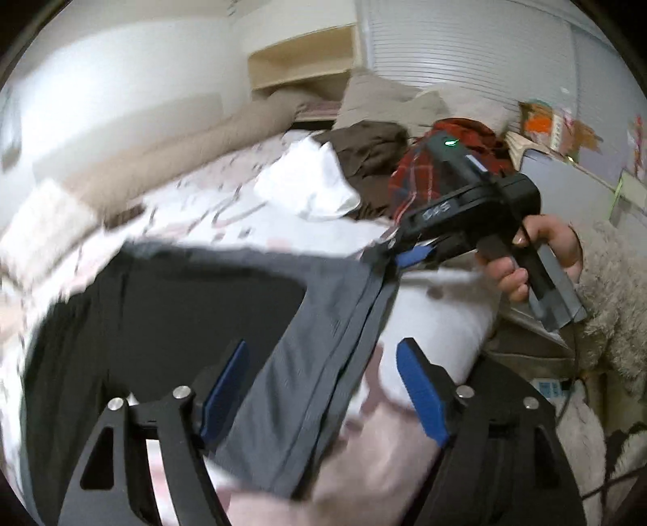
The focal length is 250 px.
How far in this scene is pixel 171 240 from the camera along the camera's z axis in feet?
1.392

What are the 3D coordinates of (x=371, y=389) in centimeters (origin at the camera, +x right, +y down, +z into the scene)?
(3.8, 8.4, 16.9)

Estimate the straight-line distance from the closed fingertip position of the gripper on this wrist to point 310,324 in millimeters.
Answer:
87

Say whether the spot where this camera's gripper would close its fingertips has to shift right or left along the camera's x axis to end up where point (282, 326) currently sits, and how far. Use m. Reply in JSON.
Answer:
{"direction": "left", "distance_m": 0.035}

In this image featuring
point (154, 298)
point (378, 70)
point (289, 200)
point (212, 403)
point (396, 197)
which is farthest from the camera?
point (378, 70)

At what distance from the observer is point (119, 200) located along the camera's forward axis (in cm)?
68.0

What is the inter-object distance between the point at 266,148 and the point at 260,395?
1.077m

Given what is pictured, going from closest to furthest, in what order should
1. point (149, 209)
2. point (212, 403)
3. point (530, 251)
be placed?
point (212, 403) < point (530, 251) < point (149, 209)

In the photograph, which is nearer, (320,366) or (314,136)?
(320,366)

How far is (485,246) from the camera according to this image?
168 mm

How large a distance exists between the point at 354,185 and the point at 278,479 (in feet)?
1.598

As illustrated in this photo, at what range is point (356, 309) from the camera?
0.225 m

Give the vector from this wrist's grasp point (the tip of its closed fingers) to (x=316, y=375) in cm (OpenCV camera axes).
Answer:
(-0.4, 4.0, 4.7)

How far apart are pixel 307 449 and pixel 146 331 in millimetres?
208

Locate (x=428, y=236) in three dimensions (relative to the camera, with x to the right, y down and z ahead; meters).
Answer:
(0.077, -0.029, 0.165)

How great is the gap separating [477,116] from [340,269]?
71.4 cm

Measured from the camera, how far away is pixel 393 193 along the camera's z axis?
15.67 inches

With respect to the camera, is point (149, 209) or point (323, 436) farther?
point (149, 209)

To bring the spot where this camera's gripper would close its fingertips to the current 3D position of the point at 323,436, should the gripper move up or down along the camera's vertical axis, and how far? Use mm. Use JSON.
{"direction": "down", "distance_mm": 73}

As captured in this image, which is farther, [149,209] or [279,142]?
[279,142]

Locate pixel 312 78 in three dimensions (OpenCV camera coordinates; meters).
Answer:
(-0.048, -1.092, 1.043)

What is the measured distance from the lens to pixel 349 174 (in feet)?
1.691

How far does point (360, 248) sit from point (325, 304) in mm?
119

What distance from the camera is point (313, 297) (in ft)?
0.792

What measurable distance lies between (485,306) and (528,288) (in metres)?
0.085

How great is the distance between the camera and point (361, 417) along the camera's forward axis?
0.504 feet

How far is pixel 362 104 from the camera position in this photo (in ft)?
2.846
